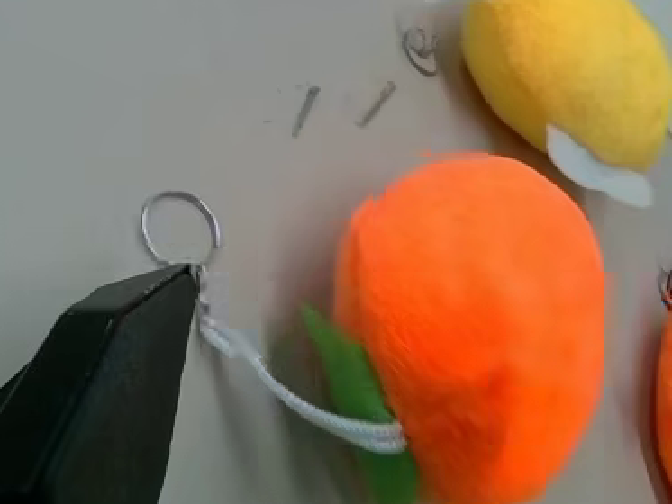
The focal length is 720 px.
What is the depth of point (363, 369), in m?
0.142
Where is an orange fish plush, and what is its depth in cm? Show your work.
Pixel: (471, 279)
Endpoints: (413, 171), (526, 501)
Apparent size = √((526 - 413)² + (501 - 171)²) = 349 px
Actual size ≈ 7.3 cm
Depth = focal length × actual size / apparent size = 720 × 7.3 / 349 = 15.1 cm
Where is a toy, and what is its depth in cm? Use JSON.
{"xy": [566, 62], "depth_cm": 22.2}
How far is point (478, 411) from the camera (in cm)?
13.6
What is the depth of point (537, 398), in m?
0.141
